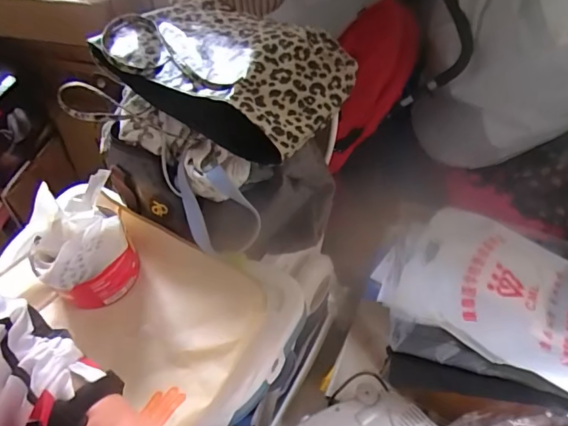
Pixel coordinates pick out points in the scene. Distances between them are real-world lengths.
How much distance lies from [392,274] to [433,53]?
514mm

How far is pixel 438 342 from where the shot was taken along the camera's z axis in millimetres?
877

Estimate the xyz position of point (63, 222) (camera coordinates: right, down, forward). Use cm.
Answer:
(-32.1, 1.4, 65.9)

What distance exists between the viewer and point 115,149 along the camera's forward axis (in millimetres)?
739

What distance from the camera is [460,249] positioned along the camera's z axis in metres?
0.984

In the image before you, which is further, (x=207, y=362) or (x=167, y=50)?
(x=167, y=50)

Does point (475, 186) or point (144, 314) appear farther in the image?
point (475, 186)

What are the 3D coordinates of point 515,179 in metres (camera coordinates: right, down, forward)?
(0.589, -0.085, 1.164)

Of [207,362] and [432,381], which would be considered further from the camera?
[432,381]

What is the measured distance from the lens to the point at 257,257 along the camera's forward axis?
799 millimetres

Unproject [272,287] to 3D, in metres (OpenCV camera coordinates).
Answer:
(-0.019, 0.122, 0.758)

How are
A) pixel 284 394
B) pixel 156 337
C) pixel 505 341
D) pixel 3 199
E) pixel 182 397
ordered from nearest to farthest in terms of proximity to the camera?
pixel 182 397 < pixel 156 337 < pixel 505 341 < pixel 284 394 < pixel 3 199

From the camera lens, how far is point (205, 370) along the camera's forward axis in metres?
0.648

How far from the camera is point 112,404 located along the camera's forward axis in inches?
15.97

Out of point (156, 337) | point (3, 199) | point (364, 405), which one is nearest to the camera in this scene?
point (156, 337)

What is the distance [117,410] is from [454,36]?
3.239 feet

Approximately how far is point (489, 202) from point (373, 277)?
1.292 feet

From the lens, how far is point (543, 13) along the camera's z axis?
2.669ft

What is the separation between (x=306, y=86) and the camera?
0.682 m

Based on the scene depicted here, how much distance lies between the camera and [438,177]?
1.241 m

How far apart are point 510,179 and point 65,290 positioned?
1.052 metres

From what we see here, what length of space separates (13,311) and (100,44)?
0.474m

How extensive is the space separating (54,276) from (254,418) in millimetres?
953
